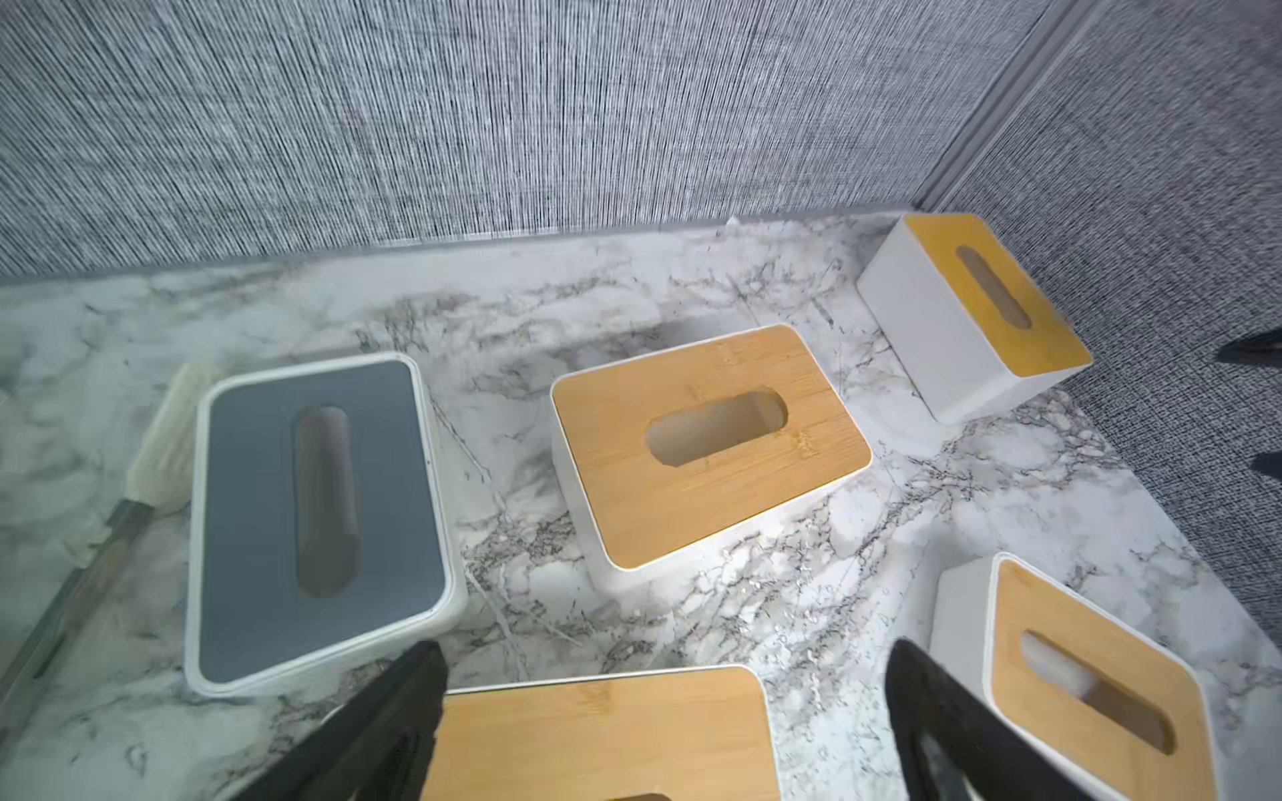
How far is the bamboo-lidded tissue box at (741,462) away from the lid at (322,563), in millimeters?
around 252 mm
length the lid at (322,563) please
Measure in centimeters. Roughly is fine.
around 17 cm
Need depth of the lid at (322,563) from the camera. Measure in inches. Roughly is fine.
around 10 in
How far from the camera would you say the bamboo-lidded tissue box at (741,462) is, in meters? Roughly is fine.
around 0.29 m
